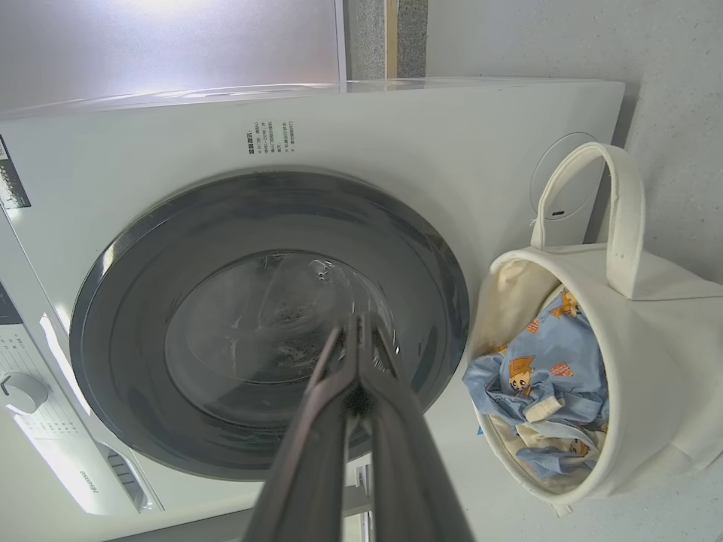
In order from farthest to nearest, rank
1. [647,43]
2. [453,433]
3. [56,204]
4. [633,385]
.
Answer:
1. [453,433]
2. [647,43]
3. [56,204]
4. [633,385]

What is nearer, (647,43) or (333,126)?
(333,126)

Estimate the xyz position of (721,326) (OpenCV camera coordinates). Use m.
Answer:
(0.306, 0.047, 0.305)

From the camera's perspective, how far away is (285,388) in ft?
1.836

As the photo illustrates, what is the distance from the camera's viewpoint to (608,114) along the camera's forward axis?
1.358 feet

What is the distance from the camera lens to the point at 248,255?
15.49 inches

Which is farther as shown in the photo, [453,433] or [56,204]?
[453,433]

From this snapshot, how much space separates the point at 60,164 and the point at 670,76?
2.240 feet

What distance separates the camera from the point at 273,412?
1.807 ft

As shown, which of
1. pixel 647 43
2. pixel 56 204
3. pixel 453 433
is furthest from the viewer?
pixel 453 433

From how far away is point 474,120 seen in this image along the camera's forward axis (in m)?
0.387

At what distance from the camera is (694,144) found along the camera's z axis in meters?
0.415

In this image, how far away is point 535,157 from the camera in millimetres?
419

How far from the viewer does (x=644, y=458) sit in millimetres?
297

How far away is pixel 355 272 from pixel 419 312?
95 millimetres

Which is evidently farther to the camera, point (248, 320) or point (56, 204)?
point (248, 320)

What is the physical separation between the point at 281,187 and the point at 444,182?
0.183 meters

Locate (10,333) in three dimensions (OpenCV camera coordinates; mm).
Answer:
(-404, 72, 409)

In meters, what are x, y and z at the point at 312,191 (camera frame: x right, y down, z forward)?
(-0.047, -0.074, 0.346)

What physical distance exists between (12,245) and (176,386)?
23.9cm

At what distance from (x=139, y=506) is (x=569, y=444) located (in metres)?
0.644

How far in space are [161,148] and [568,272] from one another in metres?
0.400

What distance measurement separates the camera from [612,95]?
409 millimetres
